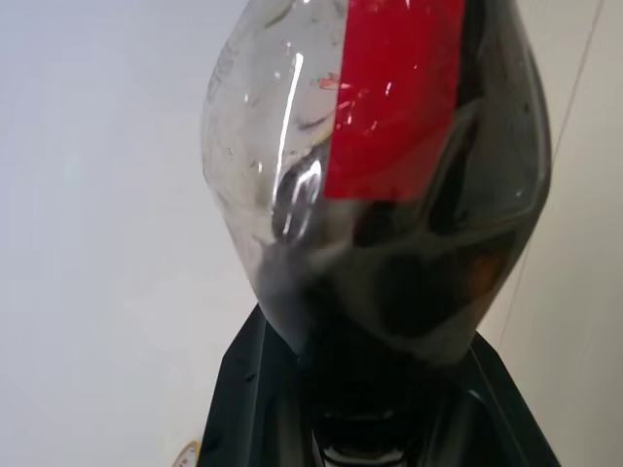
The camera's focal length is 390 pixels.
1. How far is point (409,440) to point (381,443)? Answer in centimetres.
0.5 centimetres
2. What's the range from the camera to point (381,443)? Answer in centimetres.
6.9 centimetres
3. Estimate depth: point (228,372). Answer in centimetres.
6.5 centimetres
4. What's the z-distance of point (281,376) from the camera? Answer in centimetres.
6.4 centimetres
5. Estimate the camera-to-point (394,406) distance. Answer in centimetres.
6.6 centimetres
